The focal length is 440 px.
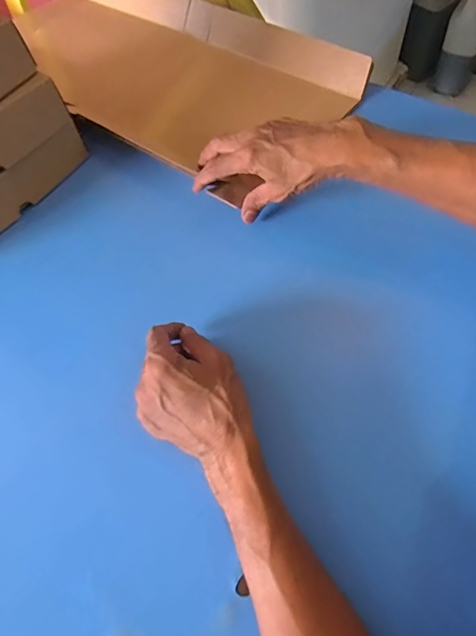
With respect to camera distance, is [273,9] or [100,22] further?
[273,9]

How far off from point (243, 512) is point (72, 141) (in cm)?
47.8

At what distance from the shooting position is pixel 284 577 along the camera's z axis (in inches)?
10.97

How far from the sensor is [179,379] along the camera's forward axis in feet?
1.11

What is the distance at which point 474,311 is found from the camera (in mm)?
429

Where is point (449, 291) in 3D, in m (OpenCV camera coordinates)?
(0.219, -0.027, 0.438)

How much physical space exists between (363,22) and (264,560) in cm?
156.6

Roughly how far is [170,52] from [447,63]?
1325mm

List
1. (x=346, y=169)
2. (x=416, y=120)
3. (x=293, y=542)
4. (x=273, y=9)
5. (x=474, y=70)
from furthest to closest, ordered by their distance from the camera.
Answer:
(x=474, y=70)
(x=273, y=9)
(x=416, y=120)
(x=346, y=169)
(x=293, y=542)

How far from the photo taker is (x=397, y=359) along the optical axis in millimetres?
442

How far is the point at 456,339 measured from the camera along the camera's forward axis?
42.9cm

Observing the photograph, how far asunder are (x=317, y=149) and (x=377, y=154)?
5.6 cm

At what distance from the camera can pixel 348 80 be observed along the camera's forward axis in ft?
1.92

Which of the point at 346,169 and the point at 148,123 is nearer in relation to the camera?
the point at 346,169

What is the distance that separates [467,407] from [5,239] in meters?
0.55

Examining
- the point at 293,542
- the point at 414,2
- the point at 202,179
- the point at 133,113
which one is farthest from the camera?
the point at 414,2

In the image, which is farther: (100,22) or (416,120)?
(100,22)

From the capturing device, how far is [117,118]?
626mm

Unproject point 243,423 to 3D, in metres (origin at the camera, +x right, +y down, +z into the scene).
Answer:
(0.004, 0.081, 0.332)

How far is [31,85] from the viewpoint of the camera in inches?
19.54

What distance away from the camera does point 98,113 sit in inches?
24.70

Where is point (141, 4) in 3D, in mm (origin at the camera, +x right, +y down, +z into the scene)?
(-155, -509, 736)

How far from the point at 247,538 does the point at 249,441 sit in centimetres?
6.6
